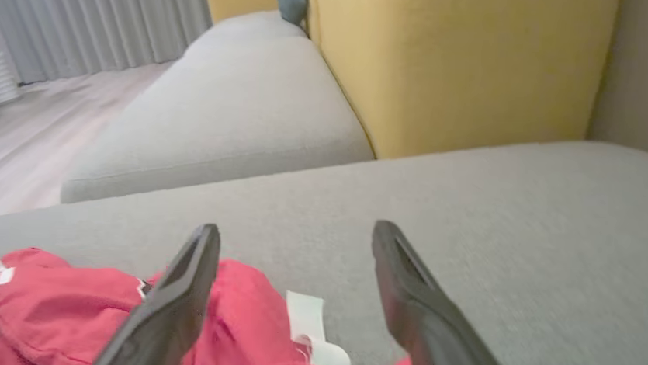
Q1. Is pixel (x=608, y=271) further back in the scene than pixel (x=467, y=107)? Answer yes or no.
A1. no

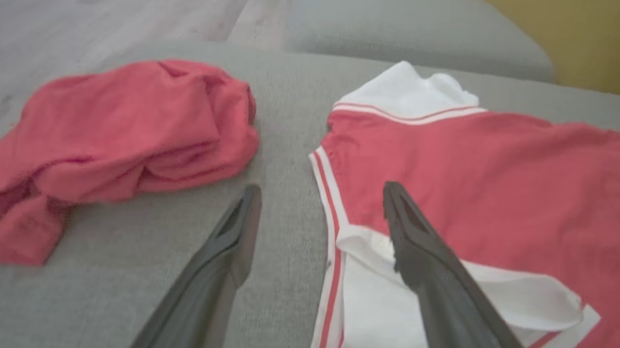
Q2. Is pixel (x=287, y=56) further back in the scene than pixel (x=48, y=64)? Answer yes or no.
A2. no

